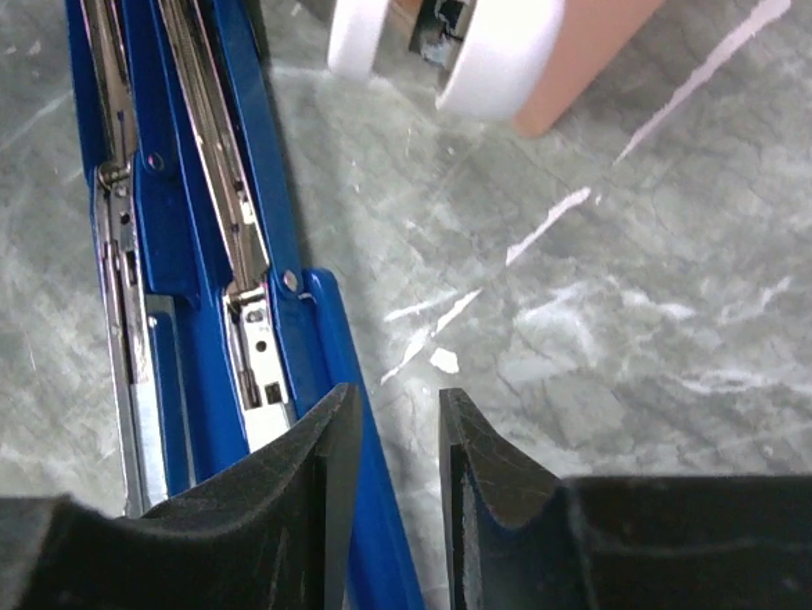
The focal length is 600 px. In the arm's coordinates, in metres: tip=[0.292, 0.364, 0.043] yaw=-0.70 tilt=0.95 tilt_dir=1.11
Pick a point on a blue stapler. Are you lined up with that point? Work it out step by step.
Blue stapler: pixel (226, 316)
Spot straight below the gripper: (439, 394)
Error right in the image ≈ -0.056 m
Error up in the image ≈ 0.023 m
Image right, in the arm's axes = (cos(yaw), sin(yaw)) = (cos(-0.70), sin(-0.70)) = (0.765, -0.644)
Image up, in the arm's axes = (-sin(yaw), cos(yaw)) = (0.644, 0.765)
Move = error right · image right + error up · image up = -0.056 · (0.765, -0.644) + 0.023 · (0.644, 0.765) = (-0.028, 0.054) m
Target = tip + move = (0.292, 0.364) + (-0.028, 0.054) = (0.264, 0.418) m
Distance to move = √((-0.028)² + 0.054²) = 0.061 m
Lined up (within 0.02 m)? 0.061 ≥ 0.02, so no
